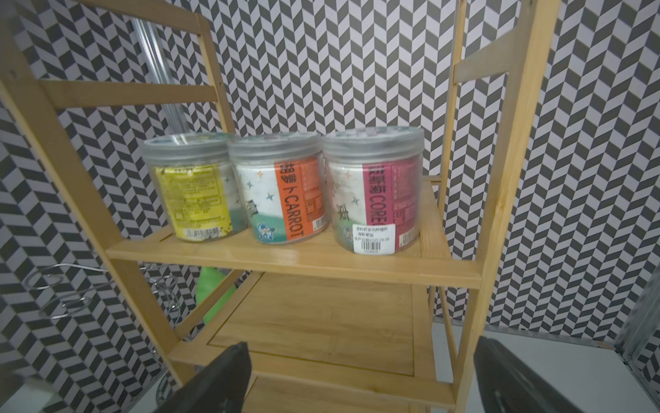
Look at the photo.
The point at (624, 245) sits forty-six centimetres from the camera.
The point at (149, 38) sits sixty-five centimetres from the camera.
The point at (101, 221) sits twenty-four centimetres from the camera.
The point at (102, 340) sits fifty-six centimetres from the camera.
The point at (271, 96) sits sixty-two centimetres from the camera.
